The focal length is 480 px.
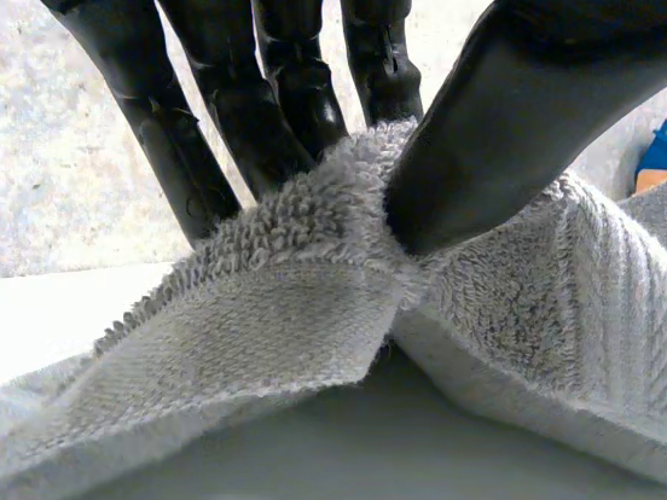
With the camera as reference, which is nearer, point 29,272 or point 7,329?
point 7,329

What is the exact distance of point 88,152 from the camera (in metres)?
0.55

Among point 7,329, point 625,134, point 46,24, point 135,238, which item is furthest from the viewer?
point 625,134

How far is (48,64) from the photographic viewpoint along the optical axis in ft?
1.70

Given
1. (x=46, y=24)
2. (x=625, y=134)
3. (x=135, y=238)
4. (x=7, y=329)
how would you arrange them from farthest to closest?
(x=625, y=134), (x=135, y=238), (x=46, y=24), (x=7, y=329)

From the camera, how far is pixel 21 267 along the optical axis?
53.8cm

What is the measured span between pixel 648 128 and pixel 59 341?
1.45 m

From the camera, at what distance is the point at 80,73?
0.54m

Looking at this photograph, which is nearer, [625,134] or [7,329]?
[7,329]

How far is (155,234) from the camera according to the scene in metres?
0.61

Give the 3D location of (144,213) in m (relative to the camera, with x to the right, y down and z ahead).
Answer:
(-0.235, -0.046, 0.601)

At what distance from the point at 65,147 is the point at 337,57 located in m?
0.39

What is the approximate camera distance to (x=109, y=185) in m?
0.57

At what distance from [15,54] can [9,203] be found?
15.4 centimetres

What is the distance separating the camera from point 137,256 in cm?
60.5

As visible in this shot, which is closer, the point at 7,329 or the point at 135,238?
the point at 7,329

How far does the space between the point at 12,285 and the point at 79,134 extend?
7.03 inches

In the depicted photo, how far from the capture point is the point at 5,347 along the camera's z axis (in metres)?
0.39

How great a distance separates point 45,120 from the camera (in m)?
0.53

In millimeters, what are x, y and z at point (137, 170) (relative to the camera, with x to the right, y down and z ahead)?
(-239, -97, 587)

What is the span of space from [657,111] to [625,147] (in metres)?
0.15

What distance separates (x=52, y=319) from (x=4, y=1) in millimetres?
325

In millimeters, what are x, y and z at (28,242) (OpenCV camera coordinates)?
(-337, -9, 538)
